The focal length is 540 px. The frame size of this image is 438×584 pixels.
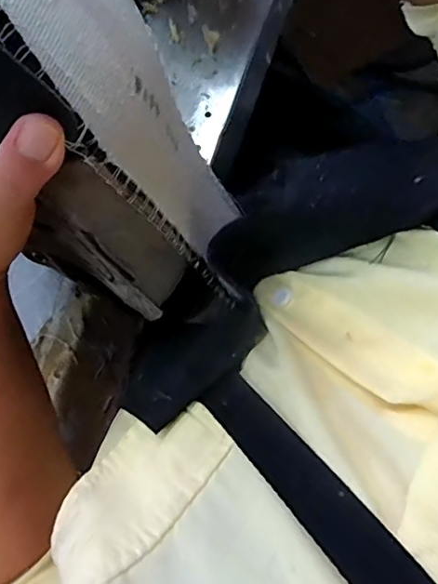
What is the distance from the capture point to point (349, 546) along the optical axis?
0.601ft

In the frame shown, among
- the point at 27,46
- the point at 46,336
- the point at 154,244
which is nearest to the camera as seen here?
the point at 27,46

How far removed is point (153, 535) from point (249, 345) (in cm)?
8.5

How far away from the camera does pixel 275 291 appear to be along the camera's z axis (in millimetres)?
280

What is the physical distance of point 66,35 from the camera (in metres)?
0.180

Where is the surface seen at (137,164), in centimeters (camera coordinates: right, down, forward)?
(-3.4, -5.4, 21.6)

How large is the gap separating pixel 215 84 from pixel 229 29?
4.9cm

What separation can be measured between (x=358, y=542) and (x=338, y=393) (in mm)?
53

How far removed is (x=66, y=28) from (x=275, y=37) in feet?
0.962

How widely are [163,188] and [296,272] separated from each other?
3.17 inches

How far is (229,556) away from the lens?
0.671ft

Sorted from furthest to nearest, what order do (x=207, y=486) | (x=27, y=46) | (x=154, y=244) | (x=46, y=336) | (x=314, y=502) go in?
(x=46, y=336) > (x=154, y=244) > (x=207, y=486) > (x=314, y=502) > (x=27, y=46)

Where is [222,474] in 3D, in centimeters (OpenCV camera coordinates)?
(0.0, 6.6, 22.1)

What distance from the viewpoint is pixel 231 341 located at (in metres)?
0.263

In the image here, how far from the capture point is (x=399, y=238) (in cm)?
24.1

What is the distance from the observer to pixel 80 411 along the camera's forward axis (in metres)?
0.386

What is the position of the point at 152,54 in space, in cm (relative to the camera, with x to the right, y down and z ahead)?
(-3.1, -11.3, 23.7)

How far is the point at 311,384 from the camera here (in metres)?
0.229

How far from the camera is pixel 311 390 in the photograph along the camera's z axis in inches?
8.97

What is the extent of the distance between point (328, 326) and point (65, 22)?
0.168 metres

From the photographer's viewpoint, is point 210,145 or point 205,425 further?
point 210,145

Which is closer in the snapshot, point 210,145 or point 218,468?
point 218,468

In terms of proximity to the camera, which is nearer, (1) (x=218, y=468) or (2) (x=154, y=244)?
(1) (x=218, y=468)
